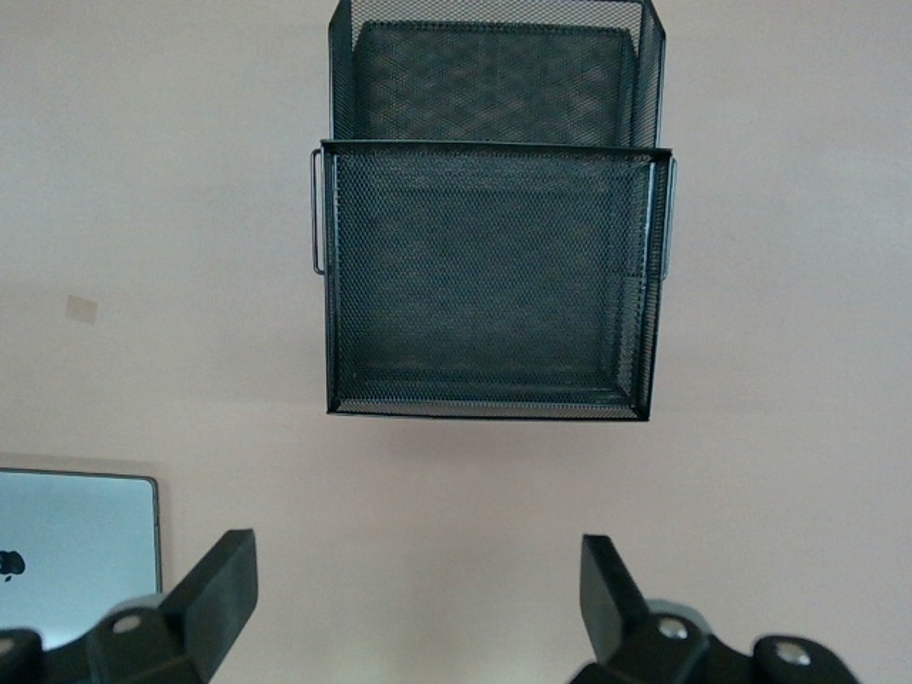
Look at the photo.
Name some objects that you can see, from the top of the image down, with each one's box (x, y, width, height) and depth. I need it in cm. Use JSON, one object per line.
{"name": "black wire mesh basket", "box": [314, 0, 360, 420], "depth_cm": 53.5}
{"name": "silver tablet", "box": [0, 469, 161, 179], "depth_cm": 60.1}

